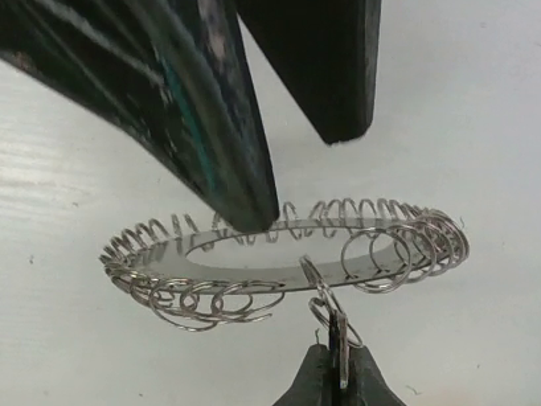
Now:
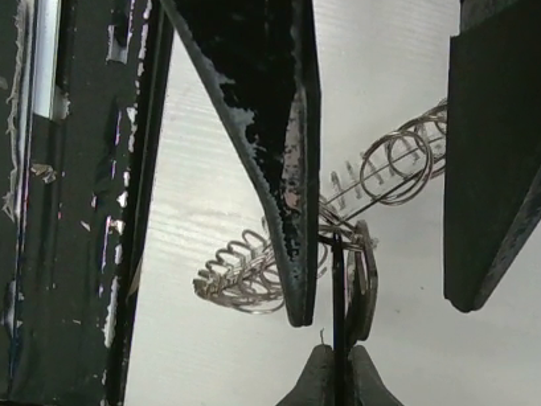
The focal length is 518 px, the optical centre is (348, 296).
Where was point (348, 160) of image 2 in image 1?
hidden
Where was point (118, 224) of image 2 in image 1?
out of view
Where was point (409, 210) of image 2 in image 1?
hidden
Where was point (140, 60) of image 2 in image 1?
out of view
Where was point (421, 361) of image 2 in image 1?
[272, 313]
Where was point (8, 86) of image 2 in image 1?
out of view
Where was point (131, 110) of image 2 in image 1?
out of view
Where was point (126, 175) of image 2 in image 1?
out of view
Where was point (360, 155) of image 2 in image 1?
hidden
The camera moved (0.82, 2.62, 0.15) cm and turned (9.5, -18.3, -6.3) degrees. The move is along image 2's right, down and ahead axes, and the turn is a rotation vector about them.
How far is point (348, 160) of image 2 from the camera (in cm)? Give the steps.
Same point in image 1: hidden, so can't triangulate
Depth ≈ 30.1 cm
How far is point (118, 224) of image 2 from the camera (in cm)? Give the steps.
Same point in image 1: out of view, so can't triangulate
Depth ≈ 30.9 cm
